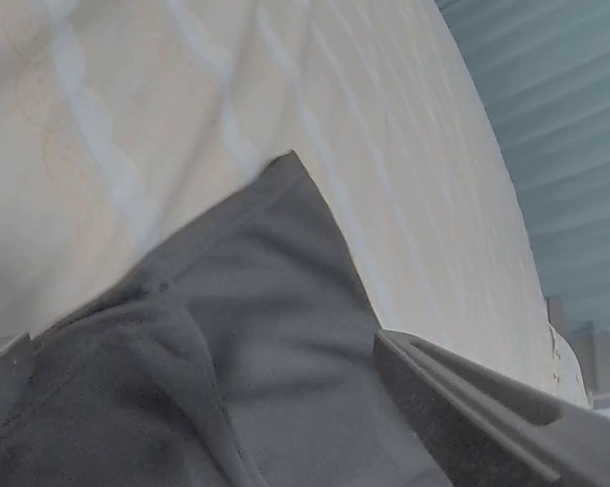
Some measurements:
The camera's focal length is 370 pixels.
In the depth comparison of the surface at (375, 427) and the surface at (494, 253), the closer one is the surface at (375, 427).
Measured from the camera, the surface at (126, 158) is 13.4 cm away.
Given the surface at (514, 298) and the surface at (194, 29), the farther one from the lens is the surface at (514, 298).
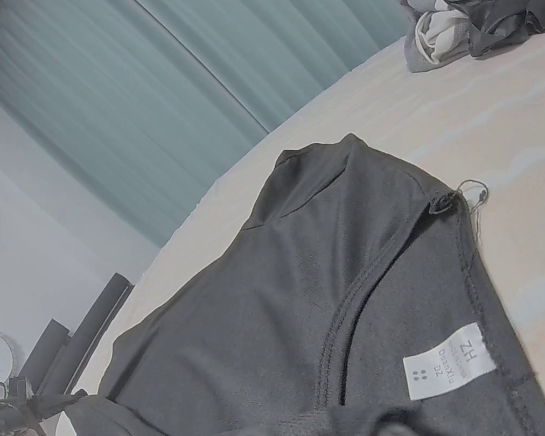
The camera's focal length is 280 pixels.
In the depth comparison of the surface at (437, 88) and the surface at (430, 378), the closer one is the surface at (430, 378).
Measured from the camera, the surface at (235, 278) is 27.0 cm away.
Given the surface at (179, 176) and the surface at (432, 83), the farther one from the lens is the surface at (179, 176).
